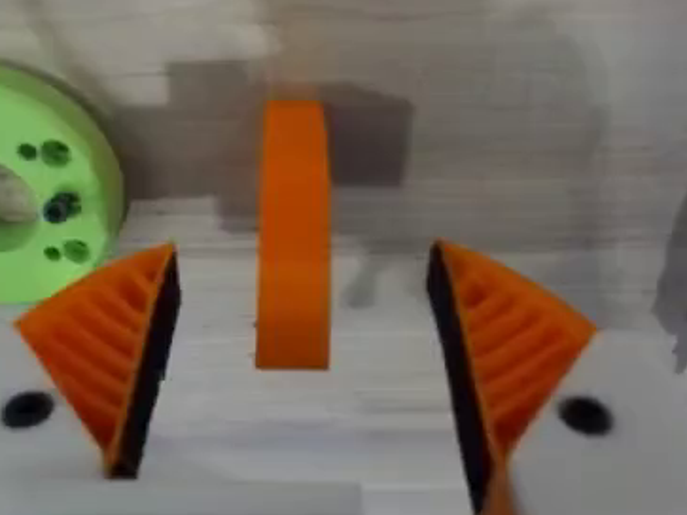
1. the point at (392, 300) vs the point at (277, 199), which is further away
point at (392, 300)
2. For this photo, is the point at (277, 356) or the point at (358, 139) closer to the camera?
point at (277, 356)
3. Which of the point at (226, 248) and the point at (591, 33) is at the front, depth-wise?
point at (591, 33)
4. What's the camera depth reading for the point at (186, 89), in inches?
8.9
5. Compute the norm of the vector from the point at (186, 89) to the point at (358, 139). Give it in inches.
2.4
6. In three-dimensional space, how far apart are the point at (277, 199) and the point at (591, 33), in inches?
4.7
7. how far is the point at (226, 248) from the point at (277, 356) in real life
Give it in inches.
3.7
